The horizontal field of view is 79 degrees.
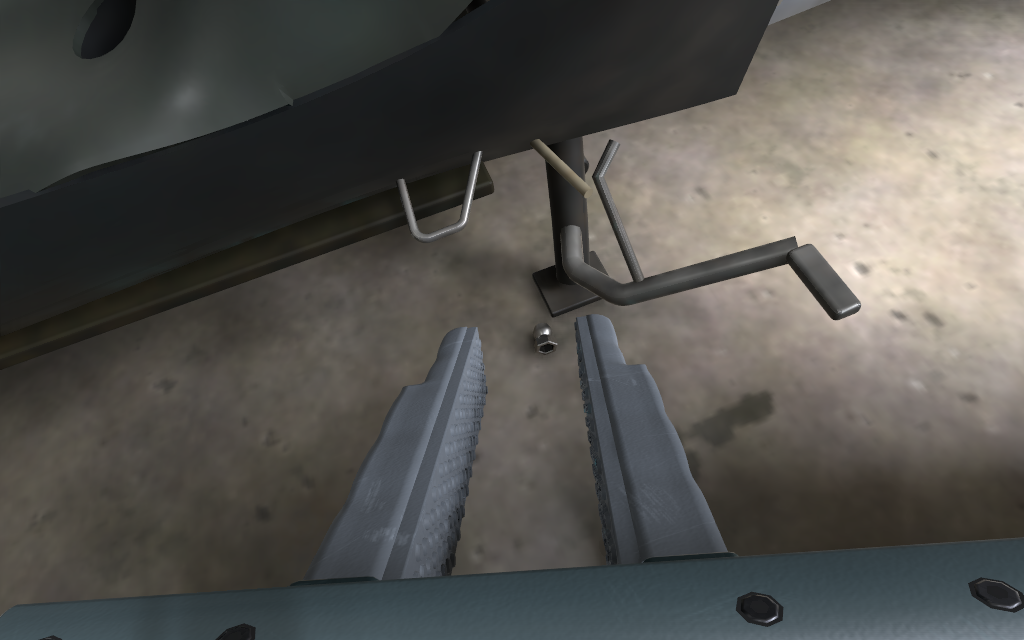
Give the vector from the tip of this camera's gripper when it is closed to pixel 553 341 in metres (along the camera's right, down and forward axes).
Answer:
(0.019, 0.001, 0.165)

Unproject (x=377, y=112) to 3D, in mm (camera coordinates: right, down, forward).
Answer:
(-42, -64, 192)

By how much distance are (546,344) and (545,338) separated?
1.1cm

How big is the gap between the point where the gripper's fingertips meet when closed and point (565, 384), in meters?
0.17

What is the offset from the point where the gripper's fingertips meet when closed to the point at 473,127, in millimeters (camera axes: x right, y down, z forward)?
(-20, -81, 15)

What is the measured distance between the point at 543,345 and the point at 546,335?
0.46 inches

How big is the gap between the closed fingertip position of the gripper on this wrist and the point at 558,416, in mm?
160

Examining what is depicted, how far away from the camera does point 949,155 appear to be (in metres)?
0.43

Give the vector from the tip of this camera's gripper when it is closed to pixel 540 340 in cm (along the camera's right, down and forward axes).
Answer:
(1.1, 0.1, 16.5)

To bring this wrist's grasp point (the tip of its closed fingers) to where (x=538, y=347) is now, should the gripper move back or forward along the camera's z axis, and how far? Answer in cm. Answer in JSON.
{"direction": "forward", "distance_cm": 16.5}

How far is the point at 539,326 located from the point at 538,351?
1.5cm

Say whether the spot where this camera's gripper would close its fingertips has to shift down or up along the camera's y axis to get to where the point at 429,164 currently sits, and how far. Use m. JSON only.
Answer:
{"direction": "up", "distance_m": 0.073}

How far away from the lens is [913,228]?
39.9cm

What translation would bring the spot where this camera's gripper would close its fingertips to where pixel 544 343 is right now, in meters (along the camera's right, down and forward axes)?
(0.013, 0.002, 0.163)

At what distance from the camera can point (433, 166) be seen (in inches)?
9.80

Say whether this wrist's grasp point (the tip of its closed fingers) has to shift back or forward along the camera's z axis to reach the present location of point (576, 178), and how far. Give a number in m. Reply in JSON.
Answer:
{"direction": "forward", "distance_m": 0.042}

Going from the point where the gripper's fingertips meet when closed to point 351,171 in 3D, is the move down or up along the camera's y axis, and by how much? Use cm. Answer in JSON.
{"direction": "up", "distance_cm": 6.4}

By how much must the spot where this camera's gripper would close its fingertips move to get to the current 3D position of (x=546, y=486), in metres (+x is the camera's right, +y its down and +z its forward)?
(0.013, 0.080, 0.133)

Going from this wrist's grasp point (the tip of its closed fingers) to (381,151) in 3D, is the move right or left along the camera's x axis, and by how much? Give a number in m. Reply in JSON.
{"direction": "left", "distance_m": 0.051}

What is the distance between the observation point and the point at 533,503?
0.34 metres
